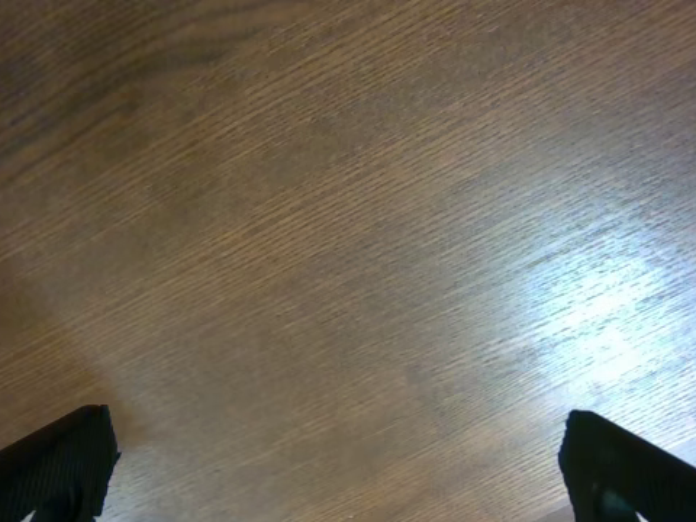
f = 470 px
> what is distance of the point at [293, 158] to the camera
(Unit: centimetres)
Approx. 21.3 cm.
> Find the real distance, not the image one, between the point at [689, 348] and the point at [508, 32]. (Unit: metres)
Approx. 0.184 m.
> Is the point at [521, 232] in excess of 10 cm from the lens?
Yes.
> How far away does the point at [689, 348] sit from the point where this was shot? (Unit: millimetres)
Approx. 246 mm.
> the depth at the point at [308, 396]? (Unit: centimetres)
Approx. 24.5 cm.
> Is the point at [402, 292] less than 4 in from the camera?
No.
